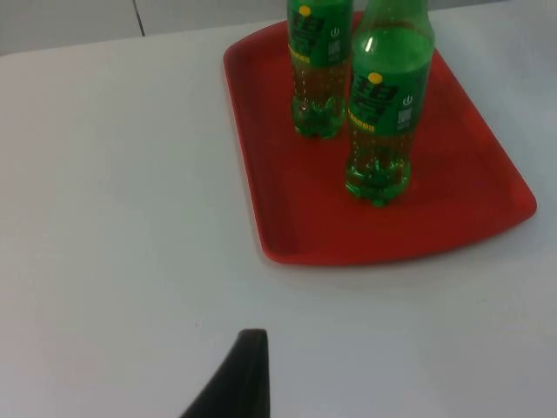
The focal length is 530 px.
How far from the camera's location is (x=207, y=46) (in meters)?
0.702

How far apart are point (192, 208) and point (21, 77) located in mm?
329

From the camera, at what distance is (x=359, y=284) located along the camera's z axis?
1.508ft

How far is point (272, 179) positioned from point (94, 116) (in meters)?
0.235

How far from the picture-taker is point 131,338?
437 mm

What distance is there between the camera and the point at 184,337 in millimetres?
435

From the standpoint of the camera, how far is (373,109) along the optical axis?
425mm

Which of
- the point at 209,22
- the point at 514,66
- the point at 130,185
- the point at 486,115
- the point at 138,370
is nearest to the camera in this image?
the point at 138,370

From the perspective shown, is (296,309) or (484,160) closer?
(296,309)

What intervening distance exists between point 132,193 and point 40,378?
0.195 m

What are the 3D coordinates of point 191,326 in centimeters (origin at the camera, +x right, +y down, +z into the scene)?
(-7.4, 8.9, 44.1)

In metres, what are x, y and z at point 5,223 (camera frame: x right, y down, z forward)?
(-0.267, 0.005, 0.520)

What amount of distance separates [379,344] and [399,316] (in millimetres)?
31

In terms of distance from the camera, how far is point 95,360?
0.426 metres

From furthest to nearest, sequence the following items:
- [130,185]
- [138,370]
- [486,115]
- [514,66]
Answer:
[514,66] → [486,115] → [130,185] → [138,370]

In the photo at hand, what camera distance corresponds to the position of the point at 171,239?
49.9 centimetres

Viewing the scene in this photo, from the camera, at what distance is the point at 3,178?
560 millimetres

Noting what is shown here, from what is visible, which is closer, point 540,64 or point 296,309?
point 296,309

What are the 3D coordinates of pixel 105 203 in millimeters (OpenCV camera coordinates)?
(-175, -15, 532)

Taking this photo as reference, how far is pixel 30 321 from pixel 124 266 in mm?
87

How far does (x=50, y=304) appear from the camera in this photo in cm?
46.0

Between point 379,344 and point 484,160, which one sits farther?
point 484,160

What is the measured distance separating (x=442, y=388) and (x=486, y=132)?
0.930 feet
